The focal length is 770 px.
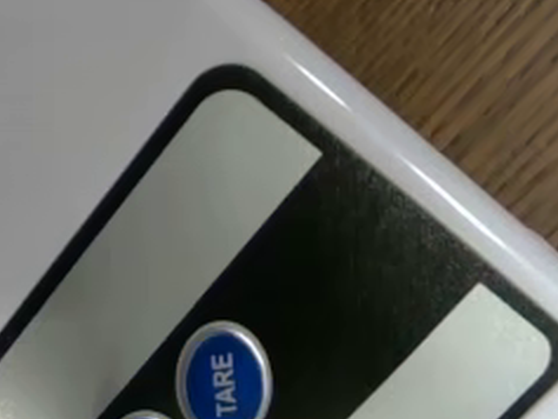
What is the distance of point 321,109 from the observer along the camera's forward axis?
0.270ft

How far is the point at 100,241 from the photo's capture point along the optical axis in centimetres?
8.1

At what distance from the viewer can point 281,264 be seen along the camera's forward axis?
86mm

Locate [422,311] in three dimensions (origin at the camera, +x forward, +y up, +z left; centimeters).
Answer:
(9.0, -1.2, -1.6)

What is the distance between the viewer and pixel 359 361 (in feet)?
0.298

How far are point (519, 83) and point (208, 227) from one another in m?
0.047

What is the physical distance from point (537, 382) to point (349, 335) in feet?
0.079

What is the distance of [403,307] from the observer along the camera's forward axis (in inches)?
3.54

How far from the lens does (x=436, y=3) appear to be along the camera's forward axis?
10.3 cm

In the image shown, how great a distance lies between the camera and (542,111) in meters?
0.107

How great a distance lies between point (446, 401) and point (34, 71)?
61 millimetres

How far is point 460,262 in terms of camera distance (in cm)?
9.0

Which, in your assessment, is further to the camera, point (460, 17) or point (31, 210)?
point (460, 17)

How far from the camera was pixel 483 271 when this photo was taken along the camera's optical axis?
91 millimetres

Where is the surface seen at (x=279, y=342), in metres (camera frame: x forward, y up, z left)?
(0.088, -0.015, 0.000)

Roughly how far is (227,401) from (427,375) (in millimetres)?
24

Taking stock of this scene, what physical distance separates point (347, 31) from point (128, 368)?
0.050 meters

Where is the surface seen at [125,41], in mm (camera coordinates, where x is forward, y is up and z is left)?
(77, 17, 16)
